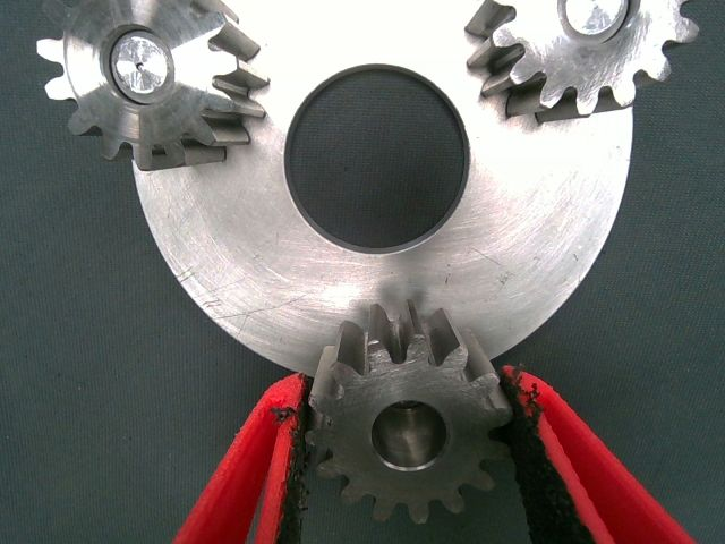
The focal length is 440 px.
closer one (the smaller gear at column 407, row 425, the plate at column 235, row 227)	The smaller gear
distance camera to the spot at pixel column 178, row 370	0.146 m
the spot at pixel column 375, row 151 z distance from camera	0.123 m
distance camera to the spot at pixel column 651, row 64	0.086 m
